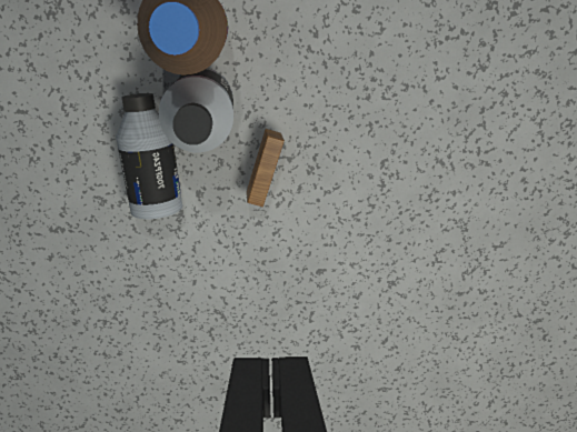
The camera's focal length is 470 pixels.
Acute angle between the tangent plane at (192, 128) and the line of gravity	90°
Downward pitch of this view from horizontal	67°
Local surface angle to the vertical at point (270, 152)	89°
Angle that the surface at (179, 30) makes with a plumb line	90°
